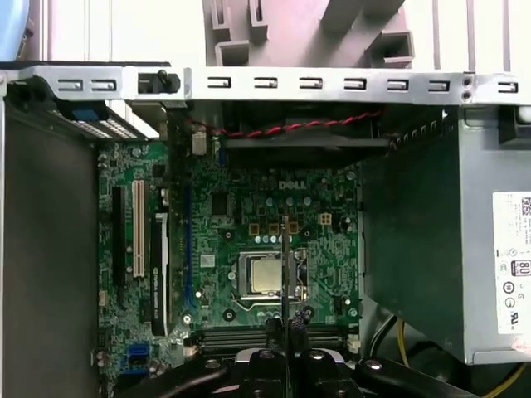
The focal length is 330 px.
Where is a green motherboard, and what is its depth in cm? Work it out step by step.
Position in the image: (220, 215)
Opposite edges: (99, 262), (357, 258)
Apparent size = √((357 − 99)² + (262 − 258)²) = 258 px
Real size ≈ 24.2 cm
Distance = focal length × real size / apparent size = 330 × 24.2 / 258 = 31.0 cm
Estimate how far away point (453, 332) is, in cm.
18.6
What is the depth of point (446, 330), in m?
0.192
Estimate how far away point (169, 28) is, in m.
0.323
